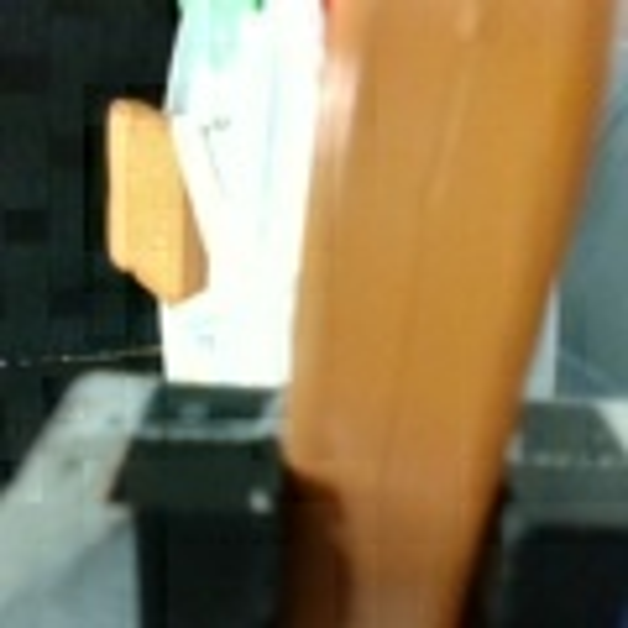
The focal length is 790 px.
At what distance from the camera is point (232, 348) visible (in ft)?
0.918

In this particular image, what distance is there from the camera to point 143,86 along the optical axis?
66.7 cm

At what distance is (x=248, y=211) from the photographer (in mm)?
262

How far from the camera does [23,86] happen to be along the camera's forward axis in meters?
0.631

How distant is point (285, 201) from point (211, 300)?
2.03 inches

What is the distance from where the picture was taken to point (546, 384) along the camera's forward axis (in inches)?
6.50

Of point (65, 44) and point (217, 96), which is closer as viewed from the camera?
point (217, 96)

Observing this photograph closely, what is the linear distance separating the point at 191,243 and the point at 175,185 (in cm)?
2.6

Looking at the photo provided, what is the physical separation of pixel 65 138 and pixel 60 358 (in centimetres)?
19.9

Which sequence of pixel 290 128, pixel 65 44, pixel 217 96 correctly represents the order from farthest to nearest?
pixel 65 44
pixel 217 96
pixel 290 128

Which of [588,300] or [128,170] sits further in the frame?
[128,170]

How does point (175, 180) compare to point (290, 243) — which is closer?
point (290, 243)

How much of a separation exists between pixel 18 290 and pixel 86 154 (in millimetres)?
132

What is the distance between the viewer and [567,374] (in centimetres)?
25.8

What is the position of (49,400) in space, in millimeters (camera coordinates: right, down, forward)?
(-268, 57, 738)

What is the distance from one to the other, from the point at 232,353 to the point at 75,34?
458 millimetres

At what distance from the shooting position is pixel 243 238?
27.0 centimetres

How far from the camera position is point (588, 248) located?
257 mm

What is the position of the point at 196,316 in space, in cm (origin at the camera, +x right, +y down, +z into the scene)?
(-5.7, -0.9, 31.6)

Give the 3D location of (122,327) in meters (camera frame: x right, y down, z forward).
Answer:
(-0.202, -0.011, 0.742)

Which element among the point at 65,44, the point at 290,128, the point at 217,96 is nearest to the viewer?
the point at 290,128

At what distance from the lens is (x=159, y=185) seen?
357 mm

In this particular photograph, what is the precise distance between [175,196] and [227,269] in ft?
0.269
